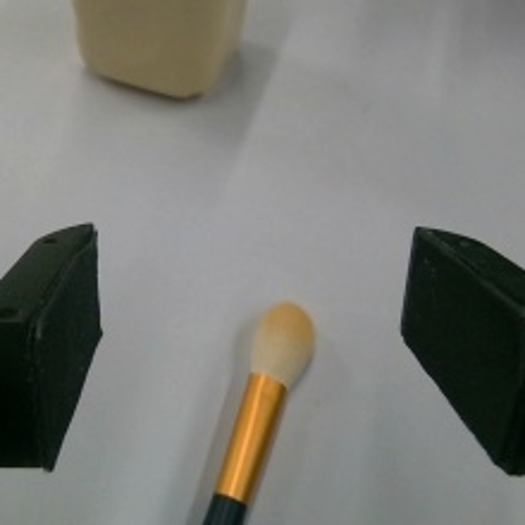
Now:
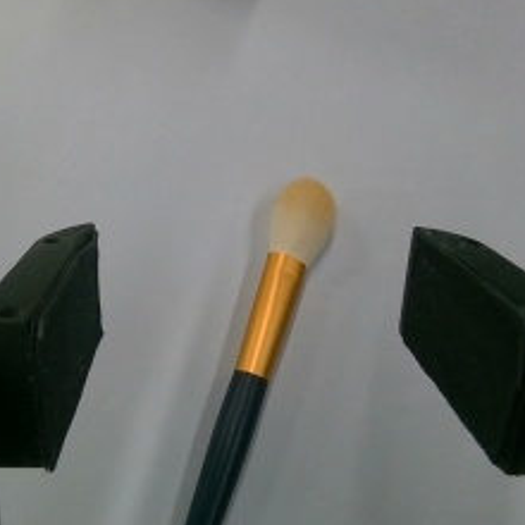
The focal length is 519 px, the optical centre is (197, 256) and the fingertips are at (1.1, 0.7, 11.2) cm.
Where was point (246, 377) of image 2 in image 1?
[225, 501]
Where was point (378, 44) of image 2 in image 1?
[354, 179]
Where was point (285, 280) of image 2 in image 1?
[265, 401]
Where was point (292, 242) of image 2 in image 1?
[272, 363]
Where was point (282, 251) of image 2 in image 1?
[263, 372]
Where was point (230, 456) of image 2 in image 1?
out of view
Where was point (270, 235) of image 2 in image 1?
[252, 357]
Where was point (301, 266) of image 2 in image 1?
[282, 387]
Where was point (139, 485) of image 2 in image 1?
out of view
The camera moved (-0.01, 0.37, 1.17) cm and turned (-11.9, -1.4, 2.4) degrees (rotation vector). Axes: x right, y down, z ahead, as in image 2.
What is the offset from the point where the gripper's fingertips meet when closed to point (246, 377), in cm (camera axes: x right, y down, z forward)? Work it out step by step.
Same point in image 1: (225, 501)
Lens distortion: small
Corrected for the turn = (225, 501) rotated by (11.9, 1.4, -2.4) degrees = (243, 378)
Disparity in x = 243 - 246 = -3 px, too small to triangulate
Estimated depth ≈ 17.6 cm
Right of the camera = (x - centre x) · depth / focal length = (246 - 197) · 17.6 / 519 = 1.7 cm
Down from the camera = (y - centre y) · depth / focal length = (377 - 256) · 17.6 / 519 = 4.1 cm
From the fingertips = (right, down, depth) - fingertips = (1.7, 4.1, 17.6) - (1.1, 0.7, 11.2) = (0.6, 3.4, 6.4) cm
Between the fingers? no
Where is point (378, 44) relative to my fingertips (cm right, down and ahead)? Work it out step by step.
Same point in image 1: (354, 179)
Lens distortion: small, but the parallax is too slight for a reliable depth
Estimated depth ≈ 24.6 cm
Right of the camera ≈ 8.6 cm
Down from the camera ≈ -10.2 cm
From the fingertips = (right, down, depth) - fingertips = (8.6, -10.2, 24.6) - (1.1, 0.7, 11.2) = (7.5, -10.9, 13.4) cm
Between the fingers? no
